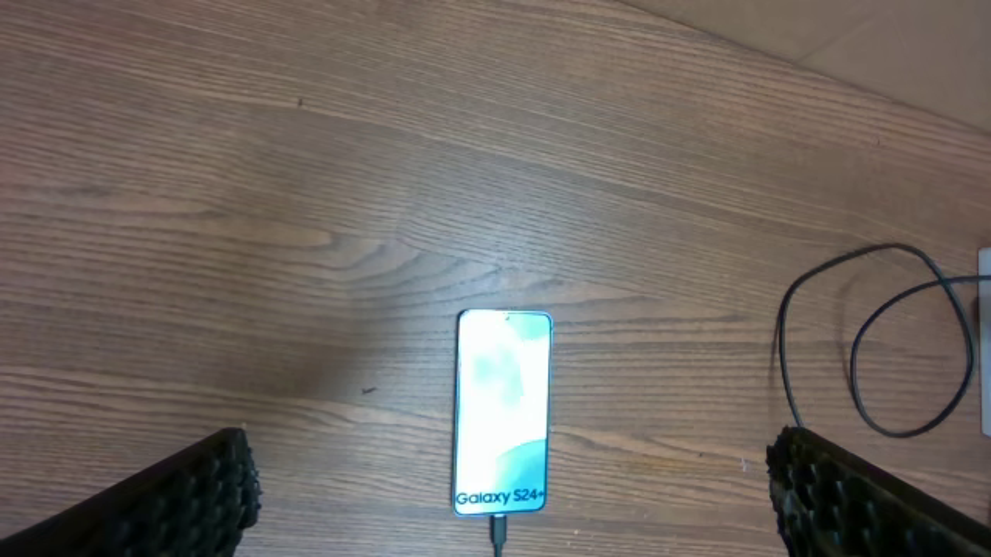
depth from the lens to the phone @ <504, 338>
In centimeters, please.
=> In this image, the depth of the phone @ <504, 338> is roughly 39.2 centimeters.
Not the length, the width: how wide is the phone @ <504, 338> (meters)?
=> The true width of the phone @ <504, 338> is 0.074 meters.
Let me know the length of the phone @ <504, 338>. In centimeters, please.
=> Physically, the phone @ <504, 338> is about 15.5 centimeters in length.
